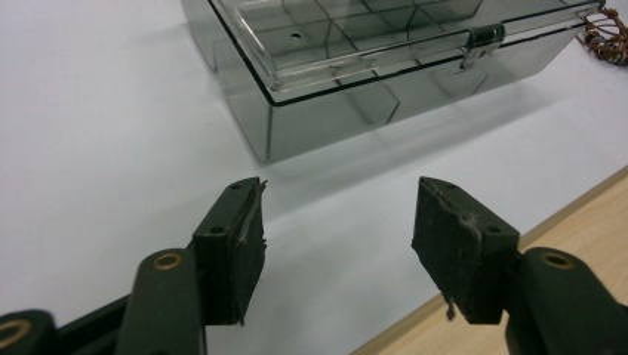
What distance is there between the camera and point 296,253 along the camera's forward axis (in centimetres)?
12.3

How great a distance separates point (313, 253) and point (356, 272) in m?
0.018

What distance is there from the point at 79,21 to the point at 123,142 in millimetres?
88

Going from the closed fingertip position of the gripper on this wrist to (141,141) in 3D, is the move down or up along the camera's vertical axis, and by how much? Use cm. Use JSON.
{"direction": "up", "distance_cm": 2.3}

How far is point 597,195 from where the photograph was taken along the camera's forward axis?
0.629ft

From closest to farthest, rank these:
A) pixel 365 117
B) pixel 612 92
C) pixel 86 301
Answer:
pixel 86 301, pixel 365 117, pixel 612 92

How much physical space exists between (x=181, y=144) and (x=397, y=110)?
10.3 cm

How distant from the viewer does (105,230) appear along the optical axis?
0.115 metres

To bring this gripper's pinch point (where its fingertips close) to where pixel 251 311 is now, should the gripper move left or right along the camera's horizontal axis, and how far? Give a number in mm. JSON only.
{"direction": "left", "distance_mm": 31}

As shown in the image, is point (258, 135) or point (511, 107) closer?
point (258, 135)

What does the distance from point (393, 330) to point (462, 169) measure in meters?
0.084

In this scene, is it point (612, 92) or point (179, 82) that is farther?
point (612, 92)

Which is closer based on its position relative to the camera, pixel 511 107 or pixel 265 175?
pixel 265 175

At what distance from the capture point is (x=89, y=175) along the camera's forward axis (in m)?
0.124

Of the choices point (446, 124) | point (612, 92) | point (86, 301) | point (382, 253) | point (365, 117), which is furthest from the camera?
point (612, 92)

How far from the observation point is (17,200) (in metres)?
0.114

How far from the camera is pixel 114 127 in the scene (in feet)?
0.451

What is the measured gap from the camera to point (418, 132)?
168 mm

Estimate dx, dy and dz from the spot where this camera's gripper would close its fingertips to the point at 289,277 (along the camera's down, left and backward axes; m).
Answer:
(0.029, 0.019, -0.004)

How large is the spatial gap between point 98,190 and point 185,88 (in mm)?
63

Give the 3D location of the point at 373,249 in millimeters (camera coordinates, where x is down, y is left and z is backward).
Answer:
(29, -24, -129)

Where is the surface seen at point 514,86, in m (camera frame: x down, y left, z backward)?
(-0.058, -0.128, -0.204)

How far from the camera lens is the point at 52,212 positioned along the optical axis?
115mm

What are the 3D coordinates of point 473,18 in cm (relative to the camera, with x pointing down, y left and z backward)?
(-11.1, -11.0, -22.1)

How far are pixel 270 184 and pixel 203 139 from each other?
3.7 cm

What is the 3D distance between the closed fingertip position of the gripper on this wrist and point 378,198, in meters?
0.034

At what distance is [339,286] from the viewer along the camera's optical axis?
0.119 metres
